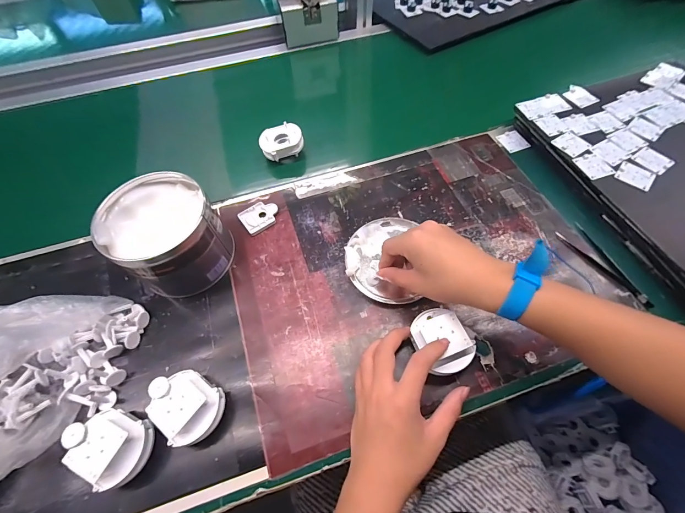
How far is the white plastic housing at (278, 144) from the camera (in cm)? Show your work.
Opposite edges: (261, 150), (302, 133)
Physical size ≈ 7.4 cm
Size in pixels = sqrt((302 - 261)^2 + (150 - 133)^2) = 44 px
Focal length ≈ 310 px
Depth = focal length * physical size / size in pixels = 310 * 7.4 / 44 = 52.1 cm
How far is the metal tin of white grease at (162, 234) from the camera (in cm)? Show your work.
Opposite edges: (126, 182), (199, 293)
Physical size ≈ 17.2 cm
Size in pixels = sqrt((199 - 126)^2 + (293 - 182)^2) = 133 px
Depth = focal length * physical size / size in pixels = 310 * 17.2 / 133 = 40.1 cm
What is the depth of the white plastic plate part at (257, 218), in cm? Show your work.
Opposite edges: (243, 226), (277, 206)
Physical size ≈ 5.9 cm
Size in pixels = sqrt((277 - 243)^2 + (226 - 206)^2) = 39 px
Depth = focal length * physical size / size in pixels = 310 * 5.9 / 39 = 46.9 cm
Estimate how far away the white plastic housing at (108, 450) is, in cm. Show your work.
Opposite edges: (151, 424), (92, 489)
Physical size ≈ 9.0 cm
Size in pixels = sqrt((151 - 92)^2 + (489 - 424)^2) = 88 px
Depth = focal length * physical size / size in pixels = 310 * 9.0 / 88 = 31.7 cm
